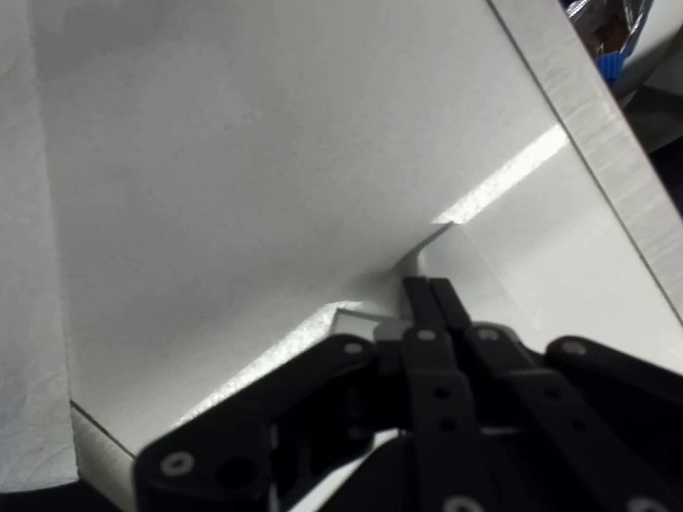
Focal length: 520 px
Question: the depth at the spot at (161, 45)?
Answer: 0.149 metres.

Question: The spot at (474, 346) is how far from the camera?
Answer: About 0.124 metres from the camera.

Question: Quick one: depth of the white serviette near (475, 277)?
Answer: About 0.181 metres from the camera.

Question: Tell which is farther away: the spot at (472, 175) or the spot at (537, 419).
Answer: I think the spot at (472, 175).

